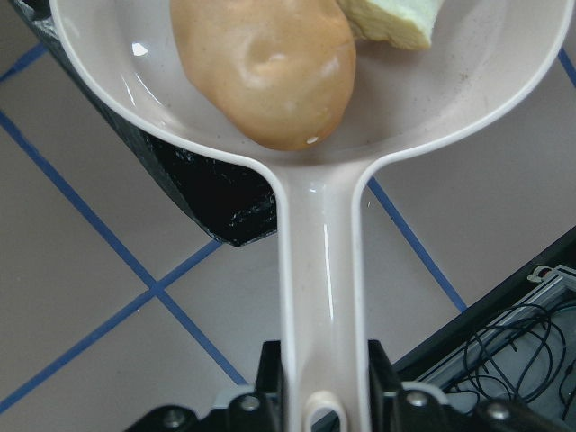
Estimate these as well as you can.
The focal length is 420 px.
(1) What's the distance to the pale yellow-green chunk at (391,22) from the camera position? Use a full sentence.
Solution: Measured from the camera, the pale yellow-green chunk at (391,22) is 7.5 inches away.
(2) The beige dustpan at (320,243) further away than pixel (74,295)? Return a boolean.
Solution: false
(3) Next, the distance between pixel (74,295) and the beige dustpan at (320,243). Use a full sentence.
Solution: Pixel (74,295) and the beige dustpan at (320,243) are 14.6 inches apart.
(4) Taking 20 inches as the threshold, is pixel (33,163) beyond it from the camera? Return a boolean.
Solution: false
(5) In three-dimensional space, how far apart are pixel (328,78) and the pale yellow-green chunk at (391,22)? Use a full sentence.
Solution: A straight line from pixel (328,78) to the pale yellow-green chunk at (391,22) would be 2.1 inches long.
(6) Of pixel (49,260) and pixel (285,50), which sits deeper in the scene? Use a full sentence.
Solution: From the camera's viewpoint, the farther of pixel (49,260) and pixel (285,50) is pixel (49,260).
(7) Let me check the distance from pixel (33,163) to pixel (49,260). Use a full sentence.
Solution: Measured in 3D, the distance from pixel (33,163) to pixel (49,260) is 3.8 inches.
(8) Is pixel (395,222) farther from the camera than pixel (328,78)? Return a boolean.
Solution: true
